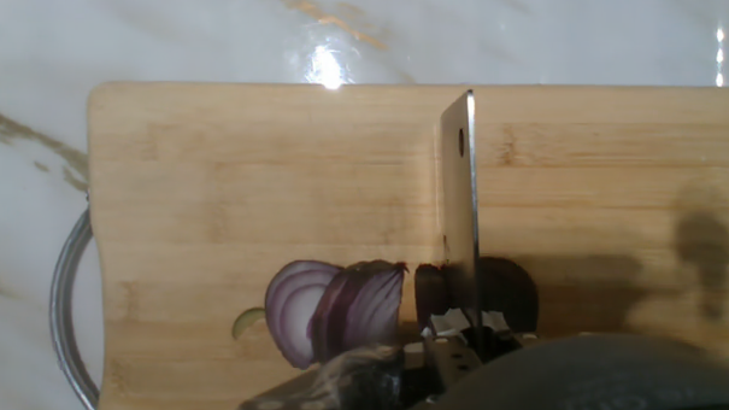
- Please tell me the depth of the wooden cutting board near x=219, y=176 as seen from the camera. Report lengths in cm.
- Around 26.8 centimetres.
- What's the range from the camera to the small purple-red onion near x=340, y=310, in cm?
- Around 24.2 centimetres.
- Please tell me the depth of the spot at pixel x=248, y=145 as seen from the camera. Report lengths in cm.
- Around 26.6 centimetres.
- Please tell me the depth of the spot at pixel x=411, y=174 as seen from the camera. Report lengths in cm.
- Around 26.5 centimetres.
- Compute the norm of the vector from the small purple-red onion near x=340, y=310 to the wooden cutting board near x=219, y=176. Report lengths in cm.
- Around 8.9 centimetres.
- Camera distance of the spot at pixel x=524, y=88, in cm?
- Around 26.0 centimetres.
